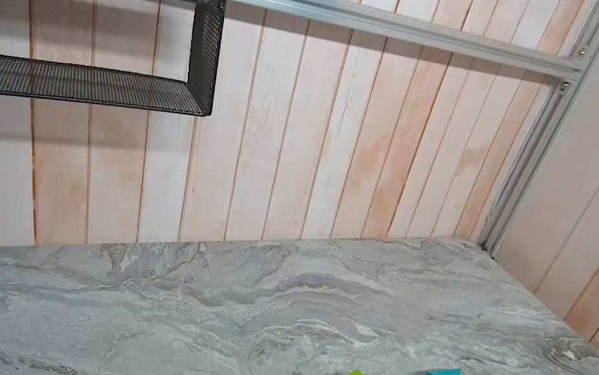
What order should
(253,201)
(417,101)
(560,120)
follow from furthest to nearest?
(560,120) > (417,101) > (253,201)

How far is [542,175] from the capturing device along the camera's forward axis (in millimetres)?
910

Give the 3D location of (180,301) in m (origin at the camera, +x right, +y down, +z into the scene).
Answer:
(-0.159, 0.141, 0.567)

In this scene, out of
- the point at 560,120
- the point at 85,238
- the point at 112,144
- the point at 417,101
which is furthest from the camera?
the point at 560,120

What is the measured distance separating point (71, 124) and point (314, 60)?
1.137ft

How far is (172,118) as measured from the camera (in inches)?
23.71

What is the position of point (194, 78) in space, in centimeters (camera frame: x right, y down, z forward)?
(-12.2, -11.6, 49.8)

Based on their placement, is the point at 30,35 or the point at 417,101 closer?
the point at 30,35

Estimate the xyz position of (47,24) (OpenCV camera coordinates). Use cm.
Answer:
(-29.5, -17.7, 50.0)

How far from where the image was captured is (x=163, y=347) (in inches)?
19.69

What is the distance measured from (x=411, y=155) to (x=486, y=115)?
172 mm

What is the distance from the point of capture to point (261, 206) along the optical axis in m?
0.726

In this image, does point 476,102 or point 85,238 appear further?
point 476,102

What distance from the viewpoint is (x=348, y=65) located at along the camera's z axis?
683 millimetres

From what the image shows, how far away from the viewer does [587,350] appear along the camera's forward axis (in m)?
0.706

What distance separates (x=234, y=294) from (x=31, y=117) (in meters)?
0.336

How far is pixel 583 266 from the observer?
83.6 cm

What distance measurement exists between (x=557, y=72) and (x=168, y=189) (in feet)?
2.396

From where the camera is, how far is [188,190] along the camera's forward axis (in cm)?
65.7

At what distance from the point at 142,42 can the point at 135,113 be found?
3.47 inches

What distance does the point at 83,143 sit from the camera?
568 millimetres

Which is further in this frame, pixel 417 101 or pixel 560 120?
pixel 560 120

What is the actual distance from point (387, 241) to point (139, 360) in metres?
0.509
